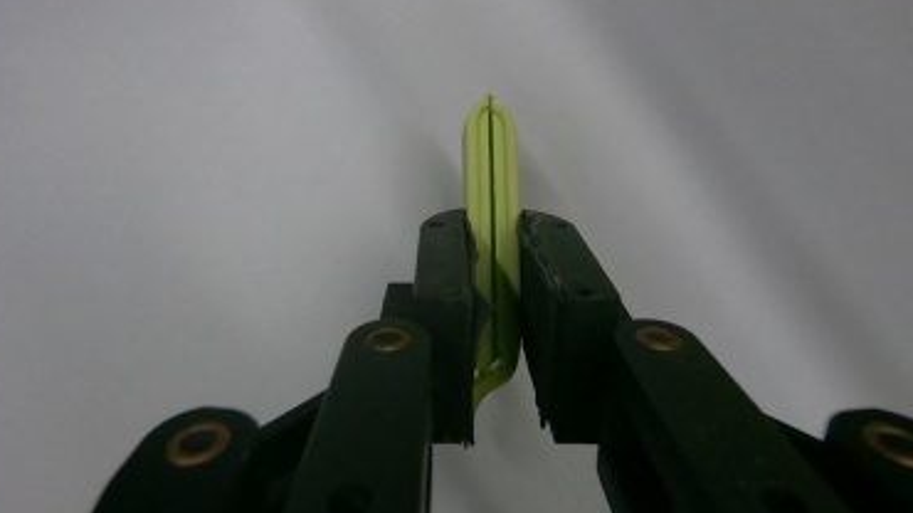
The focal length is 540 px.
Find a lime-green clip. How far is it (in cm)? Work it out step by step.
Pixel: (489, 146)
Endpoints: (487, 99), (500, 385)
Span in pixels = √((500 − 487)² + (385 − 99)²) = 286 px
Real span ≈ 4.8 cm
Depth = focal length × real span ÷ span in pixels = 540 × 4.8 ÷ 286 = 9.1 cm
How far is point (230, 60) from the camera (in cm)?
14.2
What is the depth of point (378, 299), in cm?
12.9
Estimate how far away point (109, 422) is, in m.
0.120
